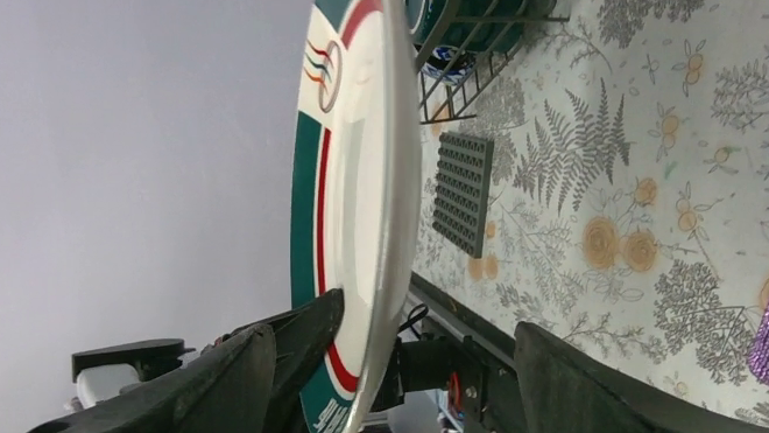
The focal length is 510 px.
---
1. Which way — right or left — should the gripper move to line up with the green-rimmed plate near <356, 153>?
left
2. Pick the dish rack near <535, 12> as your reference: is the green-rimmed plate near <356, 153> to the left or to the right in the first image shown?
left
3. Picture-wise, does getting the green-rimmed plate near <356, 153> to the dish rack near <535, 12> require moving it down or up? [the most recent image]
up
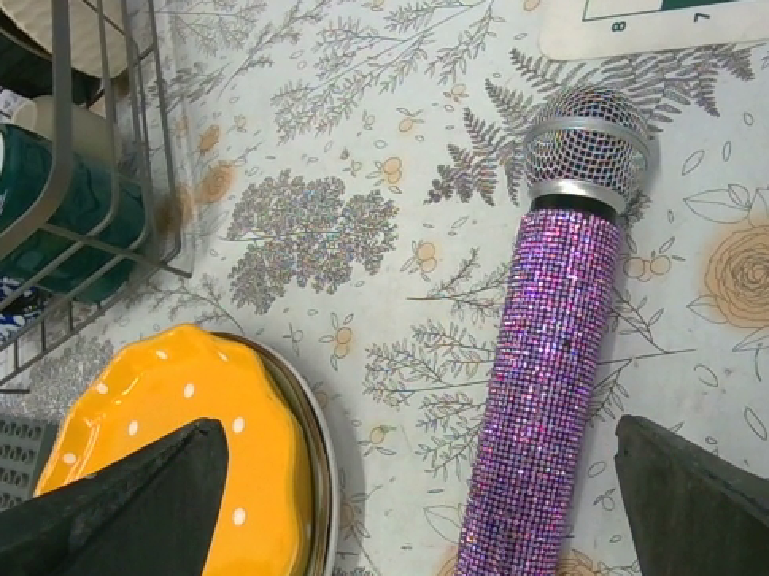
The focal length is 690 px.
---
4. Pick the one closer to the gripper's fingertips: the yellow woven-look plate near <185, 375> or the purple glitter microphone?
the purple glitter microphone
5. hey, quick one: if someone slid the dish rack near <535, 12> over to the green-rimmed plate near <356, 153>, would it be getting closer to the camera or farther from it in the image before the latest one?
closer
